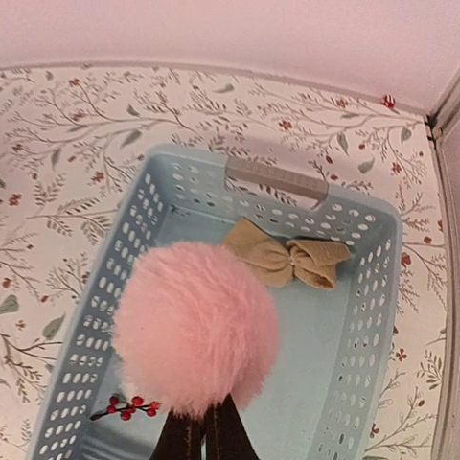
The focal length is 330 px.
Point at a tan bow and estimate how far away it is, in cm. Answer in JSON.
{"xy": [286, 254], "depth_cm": 27.5}
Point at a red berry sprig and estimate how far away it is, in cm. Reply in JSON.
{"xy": [126, 407], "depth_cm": 24.5}
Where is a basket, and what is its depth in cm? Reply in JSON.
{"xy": [135, 225], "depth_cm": 25.6}
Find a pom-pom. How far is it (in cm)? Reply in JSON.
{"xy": [195, 325], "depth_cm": 7.8}
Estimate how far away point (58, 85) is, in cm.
41.6
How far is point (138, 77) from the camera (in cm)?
40.8
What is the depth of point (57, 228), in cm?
32.3
